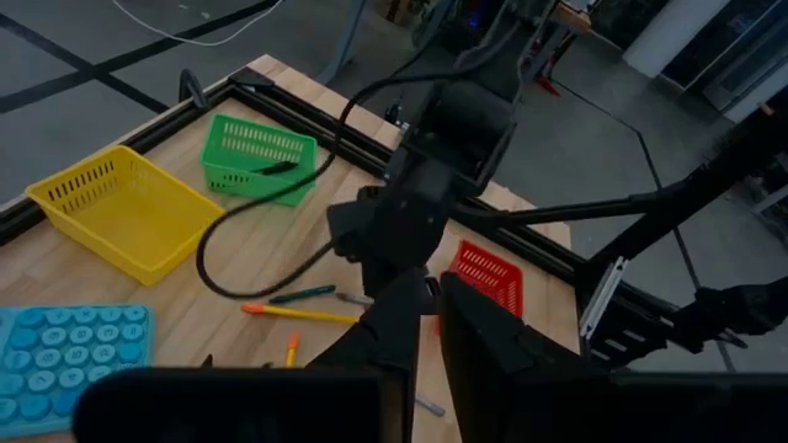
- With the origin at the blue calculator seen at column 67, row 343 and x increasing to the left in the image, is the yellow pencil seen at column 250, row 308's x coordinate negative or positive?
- negative
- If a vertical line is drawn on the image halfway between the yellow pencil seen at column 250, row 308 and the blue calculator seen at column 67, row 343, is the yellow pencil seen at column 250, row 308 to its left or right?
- right
